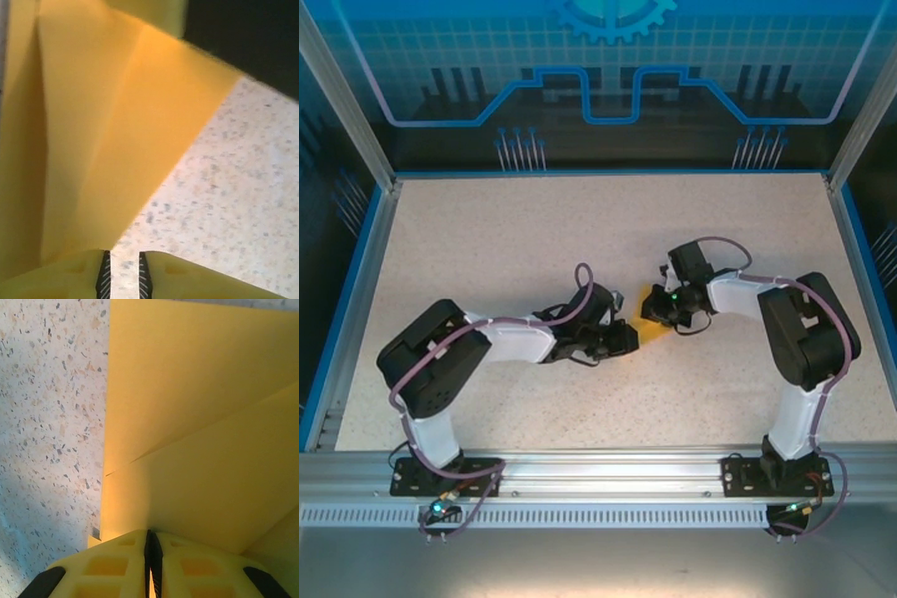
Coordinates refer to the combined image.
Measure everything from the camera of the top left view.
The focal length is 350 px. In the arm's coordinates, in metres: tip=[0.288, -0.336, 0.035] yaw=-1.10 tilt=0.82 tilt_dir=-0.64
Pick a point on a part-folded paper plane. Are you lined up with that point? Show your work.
Part-folded paper plane: at (104, 122)
Going straight down, the gripper lands at: (74, 239)
Offset right in the picture ≈ 0.013 m
Offset up in the picture ≈ 0.036 m
Picture right, in the arm's axes = (cos(yaw), sin(yaw)) = (cos(-1.10), sin(-1.10)) = (0.454, -0.891)
Picture up, in the arm's axes = (-sin(yaw), cos(yaw)) = (0.891, 0.454)
Move = offset right * picture right + offset up * picture up = 0.013 * (0.454, -0.891) + 0.036 * (0.891, 0.454) = (0.038, 0.005) m
Goal = tip + move = (0.288, -0.336) + (0.038, 0.005) = (0.326, -0.331) m
Length of the move = sqrt(0.038^2 + 0.005^2) = 0.038 m
Lined up (within 0.02 m)? 0.038 >= 0.02, so no
